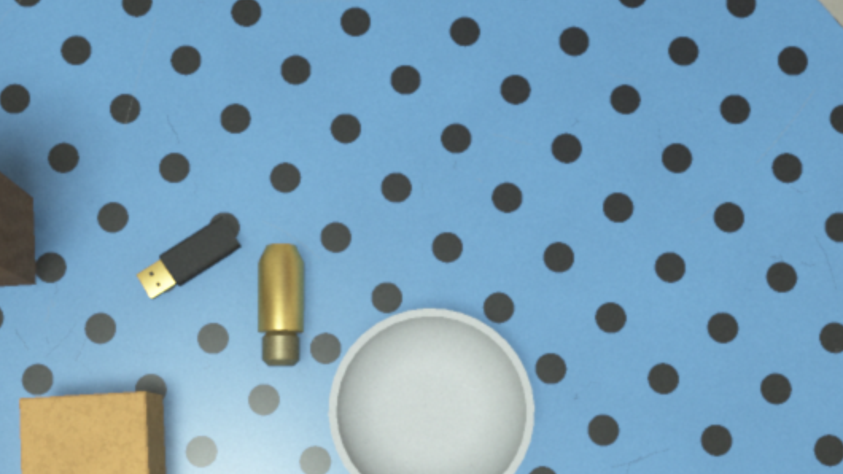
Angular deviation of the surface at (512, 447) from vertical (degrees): 19
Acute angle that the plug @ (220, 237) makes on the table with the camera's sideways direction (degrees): 34
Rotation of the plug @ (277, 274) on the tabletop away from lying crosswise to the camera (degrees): 89
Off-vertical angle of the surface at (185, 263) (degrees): 89
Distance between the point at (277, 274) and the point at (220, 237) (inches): 1.2
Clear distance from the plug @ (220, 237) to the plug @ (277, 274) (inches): 0.4
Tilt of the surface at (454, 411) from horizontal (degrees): 0
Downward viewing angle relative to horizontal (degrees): 78
